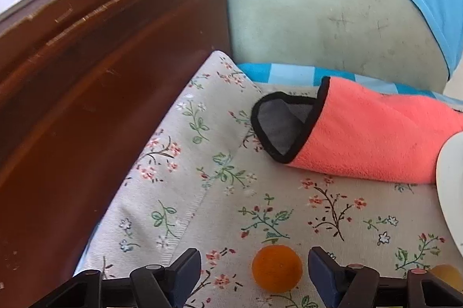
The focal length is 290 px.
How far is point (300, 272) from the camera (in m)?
0.177
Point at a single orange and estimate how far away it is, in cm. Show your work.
Location: (277, 268)
Opposite edges: (277, 244), (277, 295)
Size in pixels = 295 - 244 = 51 px
Actual size: about 3.3 cm
Distance = focal length * actual size / size in pixels = 290 * 3.3 / 51 = 18.8 cm
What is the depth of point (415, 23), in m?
0.273
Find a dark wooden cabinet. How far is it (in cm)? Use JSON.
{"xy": [62, 91], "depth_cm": 13.5}
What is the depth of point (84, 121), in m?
0.160
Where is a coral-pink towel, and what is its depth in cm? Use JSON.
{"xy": [372, 145], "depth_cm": 22.8}
